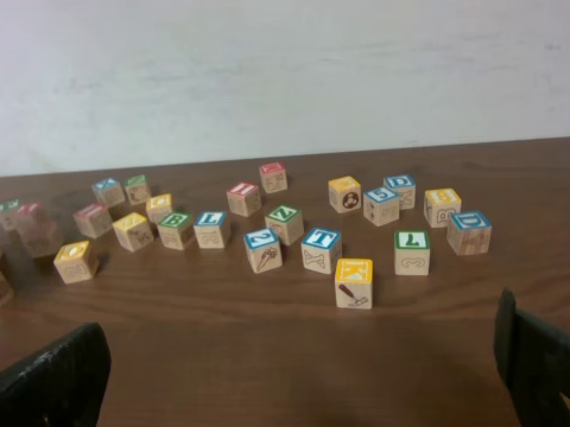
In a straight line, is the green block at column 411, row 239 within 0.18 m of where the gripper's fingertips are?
No
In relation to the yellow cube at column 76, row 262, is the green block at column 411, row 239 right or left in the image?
Right
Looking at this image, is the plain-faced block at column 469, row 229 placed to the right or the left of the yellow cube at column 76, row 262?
Right
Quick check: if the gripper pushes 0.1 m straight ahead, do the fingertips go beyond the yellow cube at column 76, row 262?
No
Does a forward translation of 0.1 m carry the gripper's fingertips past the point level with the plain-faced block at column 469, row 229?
No
